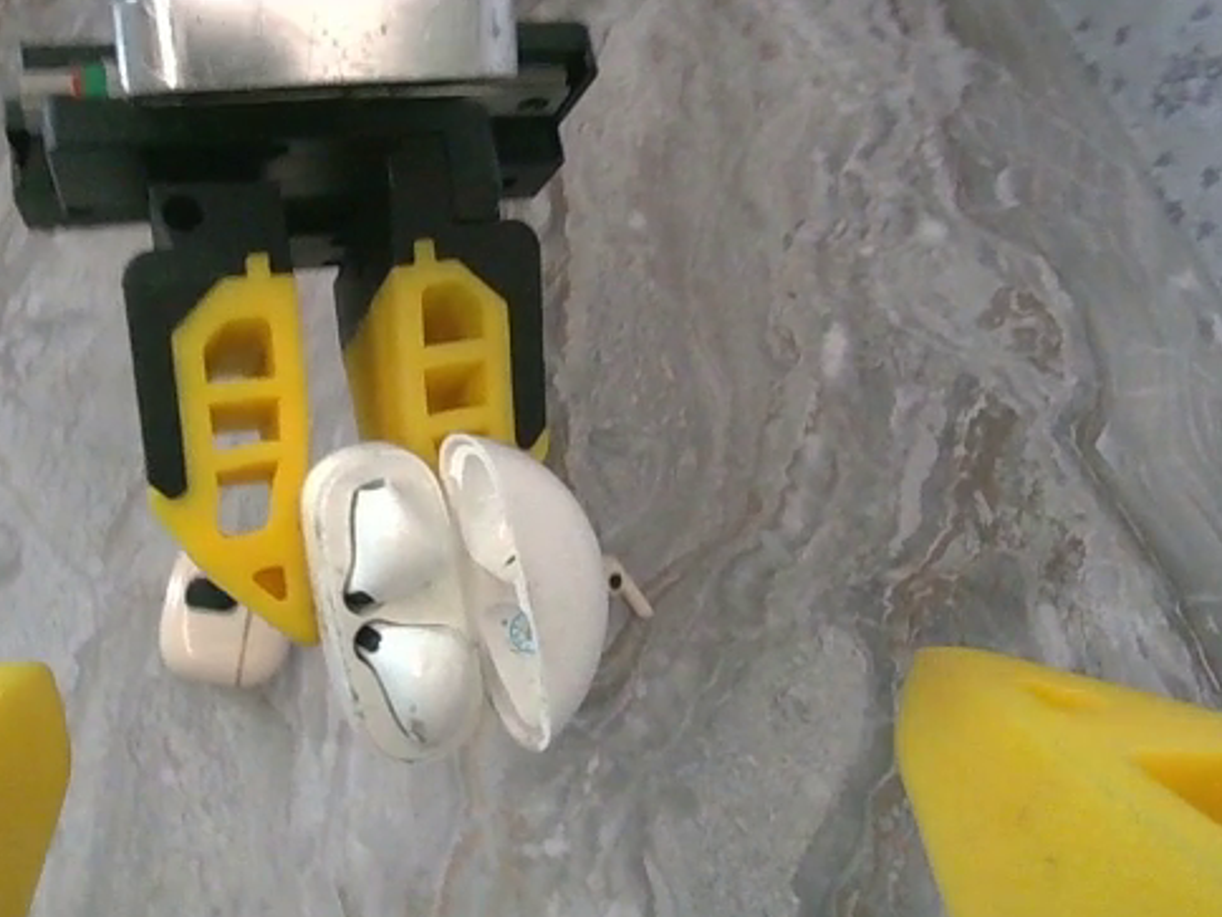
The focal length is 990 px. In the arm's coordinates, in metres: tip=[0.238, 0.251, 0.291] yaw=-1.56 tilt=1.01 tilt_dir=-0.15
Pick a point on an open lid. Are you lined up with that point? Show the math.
Open lid: pixel (533, 569)
Spot straight below the gripper: (280, 871)
Gap right in the image ≈ 0.016 m
Gap up in the image ≈ 0.025 m
Image right, in the arm's axes = (cos(yaw), sin(yaw)) = (cos(-1.56), sin(-1.56)) = (0.011, -1.000)
Image up, in the arm's axes = (-sin(yaw), cos(yaw)) = (1.000, 0.011)
Move = gap right * image right + gap up * image up = 0.016 * (0.011, -1.000) + 0.025 * (1.000, 0.011) = (0.025, -0.016) m
New position = tip + move = (0.238, 0.251) + (0.025, -0.016) = (0.263, 0.235) m
Distance to move = sqrt(0.025^2 + (-0.016)^2) = 0.030 m
Lined up (within 0.02 m)? 0.030 >= 0.02, so no
